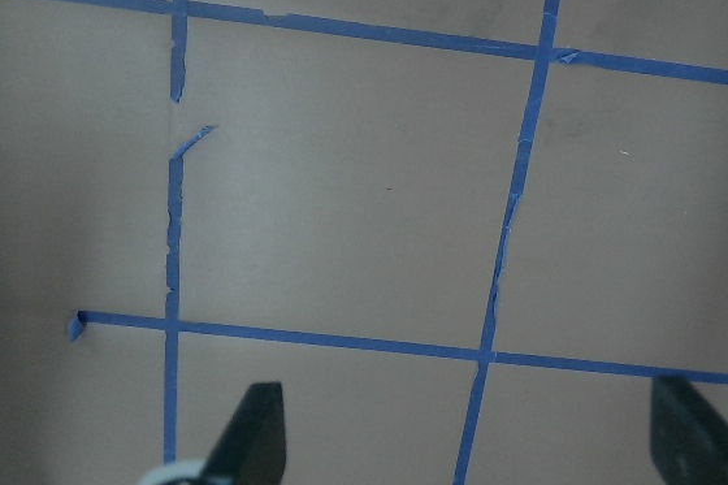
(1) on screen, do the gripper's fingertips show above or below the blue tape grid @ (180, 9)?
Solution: below
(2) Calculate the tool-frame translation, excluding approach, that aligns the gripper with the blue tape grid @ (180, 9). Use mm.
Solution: left: 169 mm and up: 140 mm
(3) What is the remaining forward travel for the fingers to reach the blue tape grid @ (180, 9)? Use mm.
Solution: 246 mm
